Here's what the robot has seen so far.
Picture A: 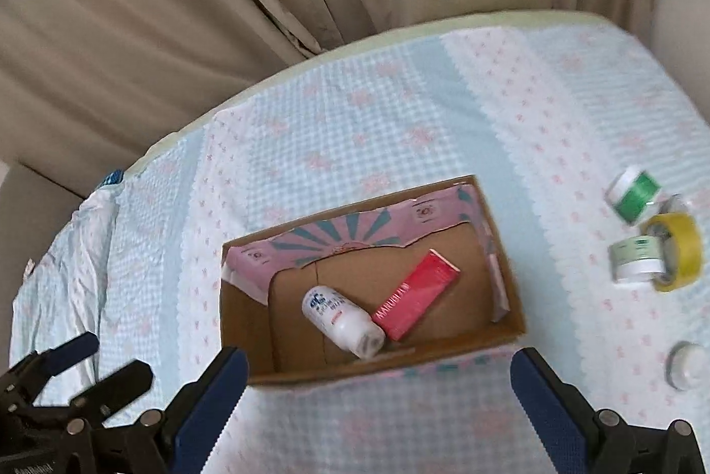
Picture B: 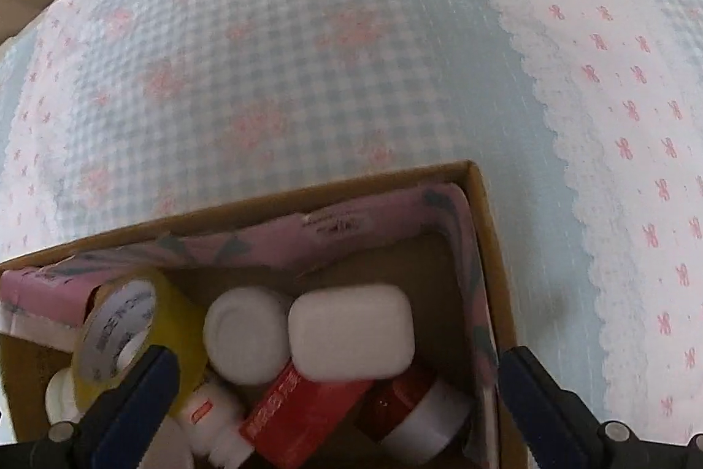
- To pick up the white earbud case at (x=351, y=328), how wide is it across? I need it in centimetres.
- About 5.8 centimetres.
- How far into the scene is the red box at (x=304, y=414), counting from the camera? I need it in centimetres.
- About 18.2 centimetres.
